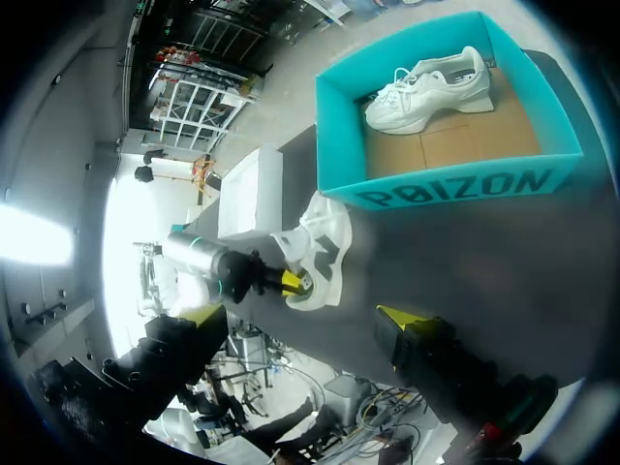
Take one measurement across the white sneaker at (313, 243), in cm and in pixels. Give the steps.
Physical size ≈ 23.0 cm
Endpoints: (306, 209), (328, 304)
Apparent size = √((328 − 306)² + (304 − 209)²) = 98 px
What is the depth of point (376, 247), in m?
0.409
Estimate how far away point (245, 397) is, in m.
2.408
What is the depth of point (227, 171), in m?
3.465
